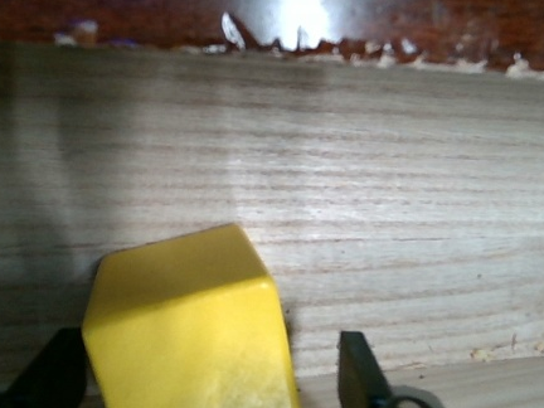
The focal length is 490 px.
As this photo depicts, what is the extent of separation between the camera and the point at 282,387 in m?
0.135

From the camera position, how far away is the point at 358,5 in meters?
0.075

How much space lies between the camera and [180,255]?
15.2 centimetres

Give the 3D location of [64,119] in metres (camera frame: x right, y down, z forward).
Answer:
(-0.066, -0.027, 0.151)

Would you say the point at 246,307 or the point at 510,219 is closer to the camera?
the point at 246,307

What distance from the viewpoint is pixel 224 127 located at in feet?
0.538

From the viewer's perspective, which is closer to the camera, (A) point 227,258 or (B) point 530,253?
(A) point 227,258

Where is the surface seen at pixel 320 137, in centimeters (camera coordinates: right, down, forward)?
(1.7, -2.4, 17.3)

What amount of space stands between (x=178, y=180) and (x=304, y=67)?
58 millimetres

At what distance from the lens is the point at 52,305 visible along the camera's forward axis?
165 mm

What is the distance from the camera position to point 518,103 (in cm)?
18.7

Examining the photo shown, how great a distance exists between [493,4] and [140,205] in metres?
0.122

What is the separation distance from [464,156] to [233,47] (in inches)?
5.51

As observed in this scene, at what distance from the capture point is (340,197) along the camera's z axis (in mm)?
180

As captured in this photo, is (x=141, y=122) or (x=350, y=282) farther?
(x=350, y=282)

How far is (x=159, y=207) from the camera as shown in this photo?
0.543ft

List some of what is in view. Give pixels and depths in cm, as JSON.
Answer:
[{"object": "block", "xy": [189, 350], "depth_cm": 12.6}]

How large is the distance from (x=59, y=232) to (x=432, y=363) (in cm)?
15.6
